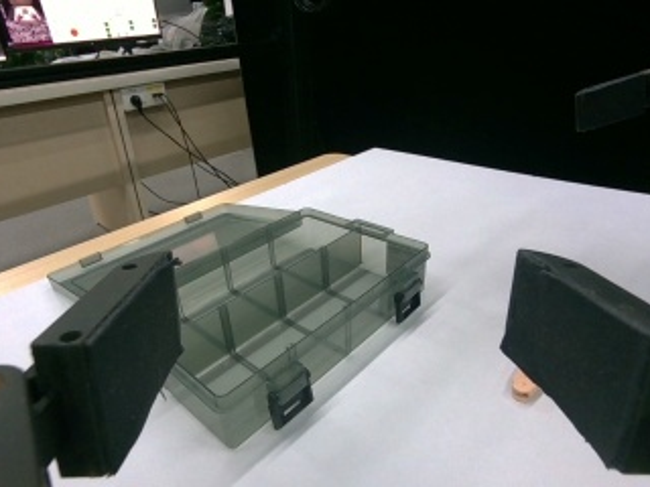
[request] Report the depth value at the spot at (600, 268). Measure in inches.
[reply] 14.8 inches
[request] Please compute the straight-line distance between the spot at (600, 268) and the spot at (19, 141). Measure in inches.
[reply] 57.4 inches
[request] Length of the straight line joining the spot at (407, 114) and the spot at (521, 321), in inches?
[reply] 39.3 inches
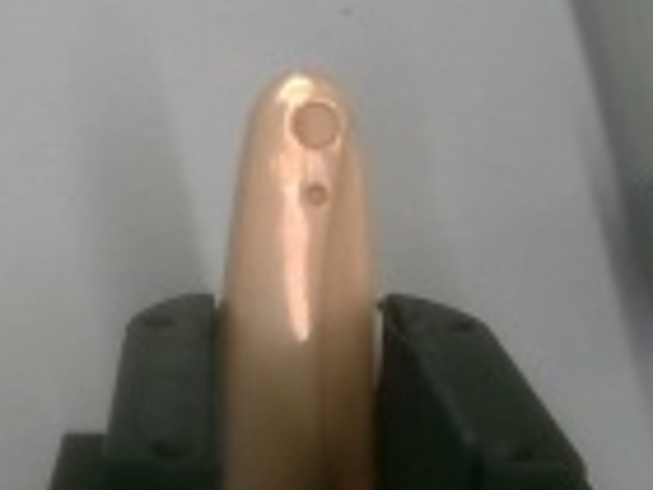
[request] Report the depth value at the spot at (81, 114). Measure in inches.
[reply] 5.7 inches
[request] Please compute the straight-line distance between the spot at (622, 105) and the spot at (571, 235). Measure in inches.
[reply] 0.9 inches
[request] Length of the straight line joining the spot at (342, 319) and the spot at (599, 459), in inches?
[reply] 3.3 inches
